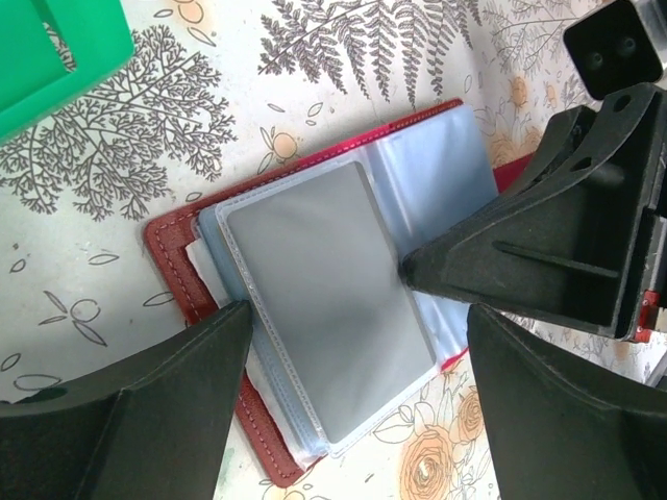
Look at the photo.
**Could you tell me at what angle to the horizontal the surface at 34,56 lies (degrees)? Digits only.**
44

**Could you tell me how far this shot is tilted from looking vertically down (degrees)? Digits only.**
37

